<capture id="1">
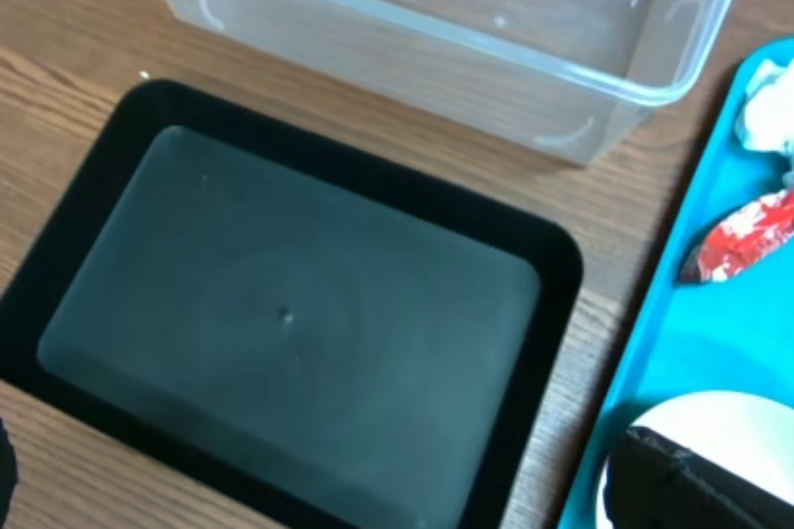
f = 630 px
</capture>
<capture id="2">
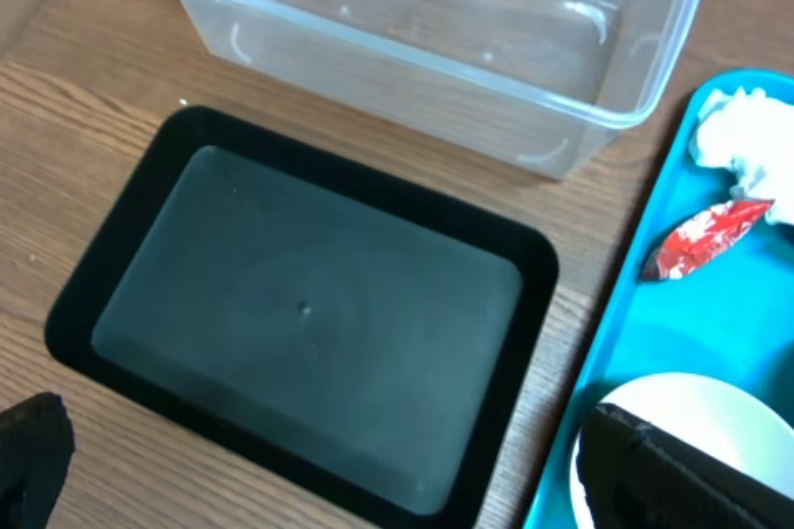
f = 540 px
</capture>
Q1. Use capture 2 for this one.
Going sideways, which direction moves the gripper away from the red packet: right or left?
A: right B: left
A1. B

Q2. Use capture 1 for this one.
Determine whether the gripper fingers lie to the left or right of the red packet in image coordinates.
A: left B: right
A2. A

